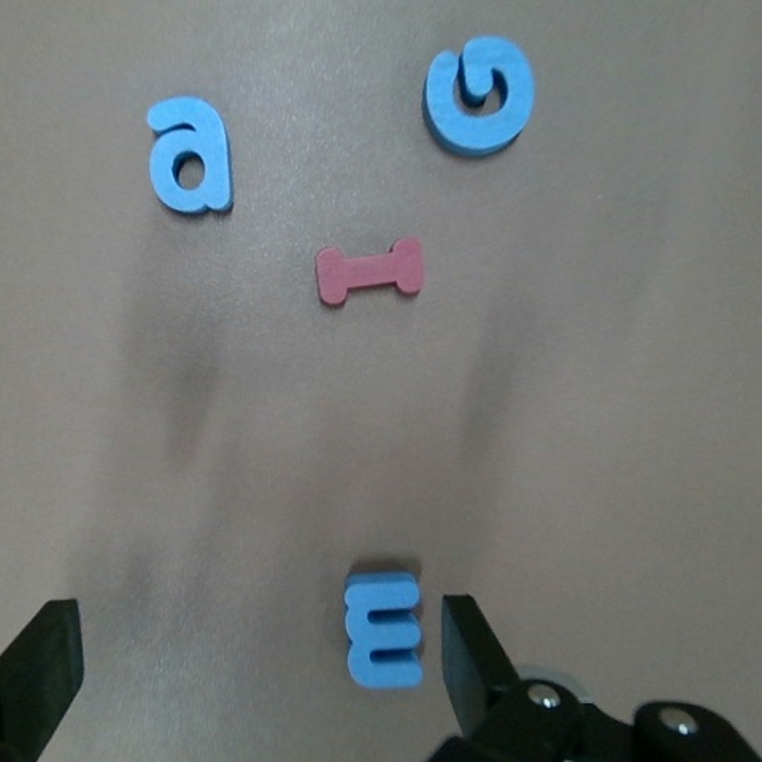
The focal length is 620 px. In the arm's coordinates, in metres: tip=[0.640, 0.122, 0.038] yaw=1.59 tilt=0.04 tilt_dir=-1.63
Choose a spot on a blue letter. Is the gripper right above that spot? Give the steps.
Blue letter: pixel (189, 127)
Going straight down, the gripper lands at: (273, 552)
Error right in the image ≈ -0.022 m
Error up in the image ≈ 0.133 m
Image right, in the arm's axes = (cos(yaw), sin(yaw)) = (cos(1.59), sin(1.59)) = (-0.019, 1.000)
Image up, in the arm's axes = (-sin(yaw), cos(yaw)) = (-1.000, -0.019)
Move = error right * image right + error up * image up = -0.022 * (-0.019, 1.000) + 0.133 * (-1.000, -0.019) = (-0.133, -0.025) m
New position = tip + move = (0.640, 0.122) + (-0.133, -0.025) = (0.507, 0.097) m
Length of the move = sqrt((-0.133)^2 + (-0.025)^2) = 0.135 m
Lined up (within 0.02 m)? 0.135 >= 0.02, so no
